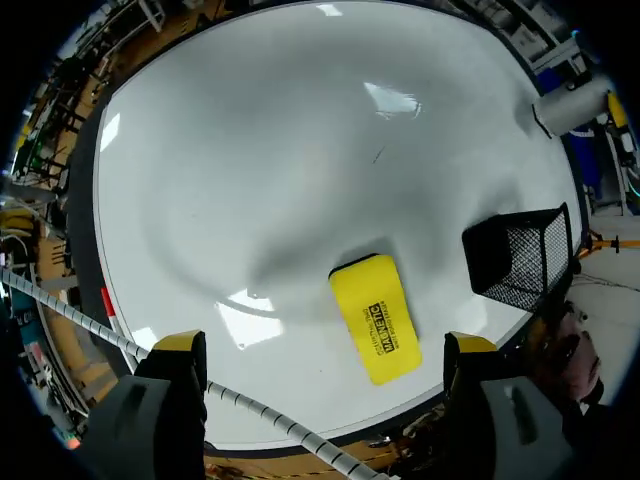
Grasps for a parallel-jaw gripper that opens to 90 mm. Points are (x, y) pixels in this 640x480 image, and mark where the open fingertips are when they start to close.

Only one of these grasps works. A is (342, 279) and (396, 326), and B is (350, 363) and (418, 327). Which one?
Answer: B

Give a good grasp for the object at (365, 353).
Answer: [[337, 337], [412, 303]]

